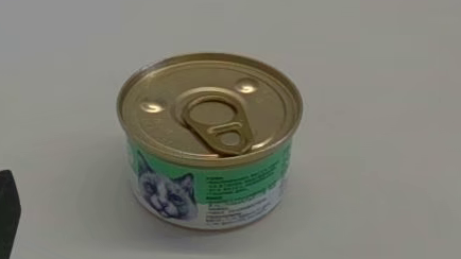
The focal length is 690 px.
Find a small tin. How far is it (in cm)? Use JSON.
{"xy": [207, 105], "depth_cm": 24.6}
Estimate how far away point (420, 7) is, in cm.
37.5
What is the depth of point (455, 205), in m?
0.26
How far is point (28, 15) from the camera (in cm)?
35.8
